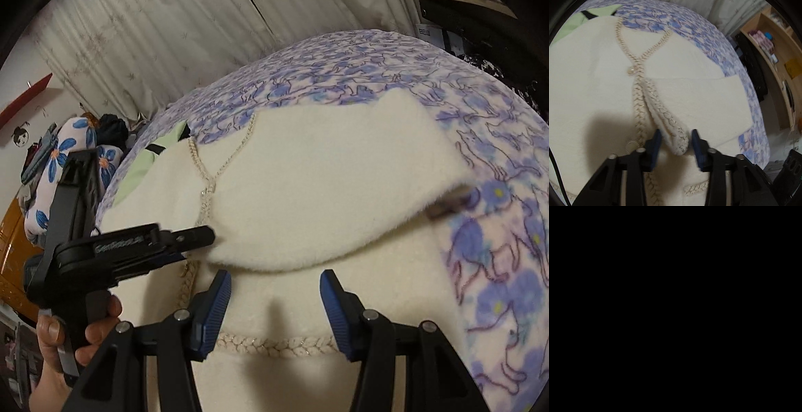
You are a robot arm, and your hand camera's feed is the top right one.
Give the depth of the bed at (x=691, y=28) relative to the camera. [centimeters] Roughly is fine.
Roughly 38 cm.

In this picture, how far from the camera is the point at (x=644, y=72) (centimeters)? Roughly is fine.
Around 17 cm.

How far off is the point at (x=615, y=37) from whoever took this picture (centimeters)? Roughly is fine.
It's roughly 16 cm from the lens.

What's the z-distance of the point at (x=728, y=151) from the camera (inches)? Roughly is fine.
That's 7 in.

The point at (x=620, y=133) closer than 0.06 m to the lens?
no

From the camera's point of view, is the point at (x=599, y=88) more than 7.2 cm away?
yes

